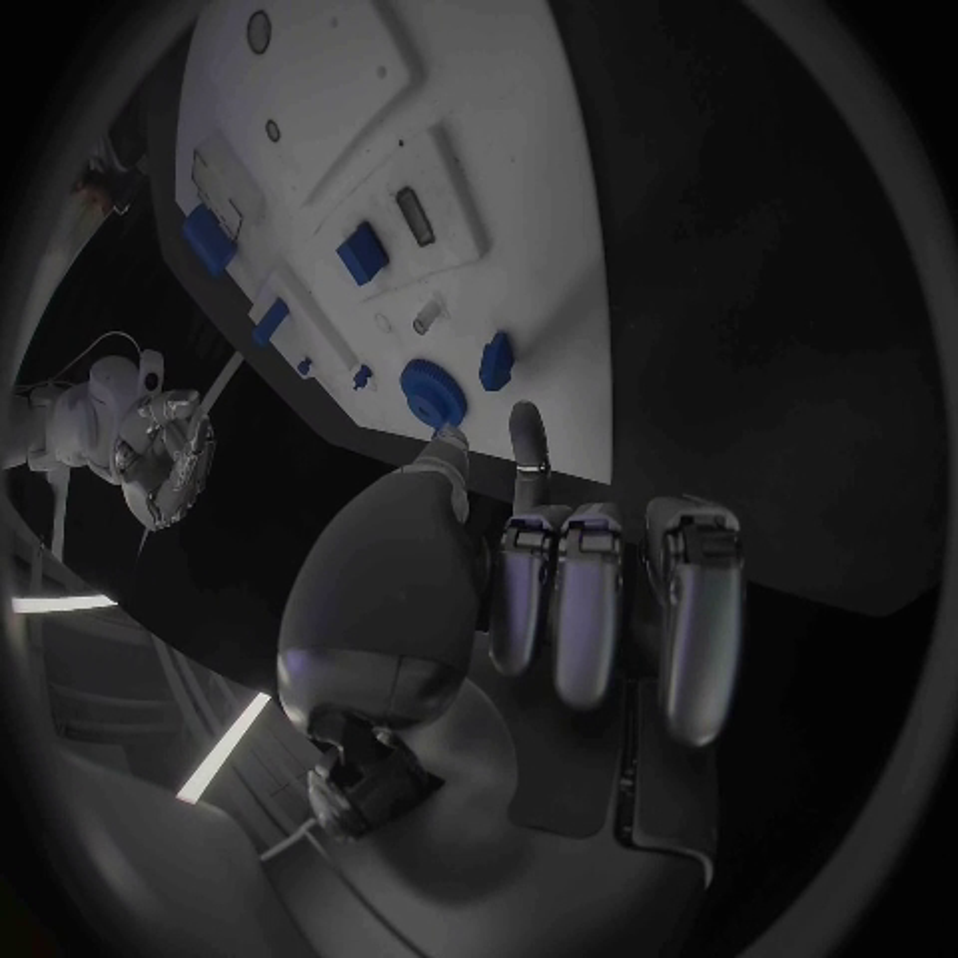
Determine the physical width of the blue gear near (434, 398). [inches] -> about 2.2 in
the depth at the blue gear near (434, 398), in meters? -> about 0.210 m
